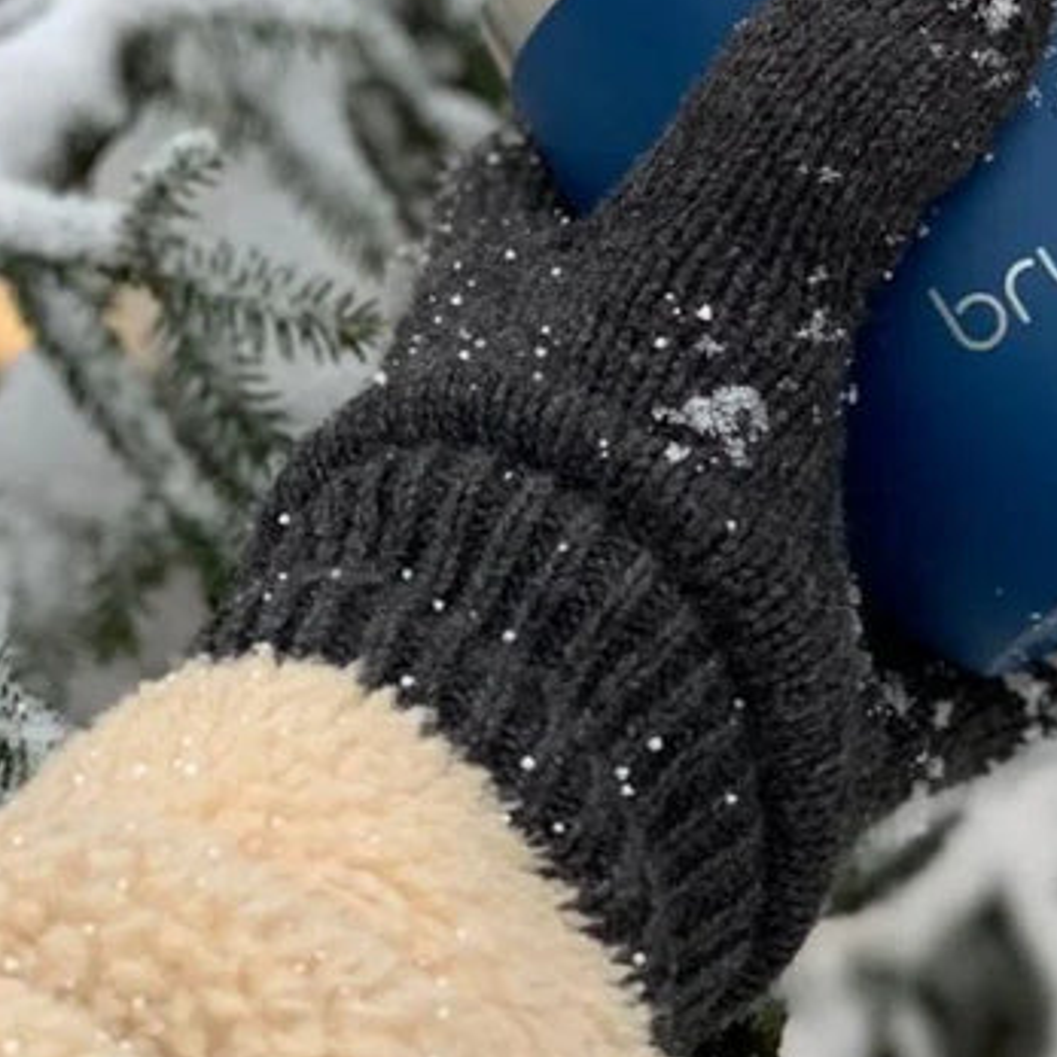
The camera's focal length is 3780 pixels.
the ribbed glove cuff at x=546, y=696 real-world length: 0.086 meters
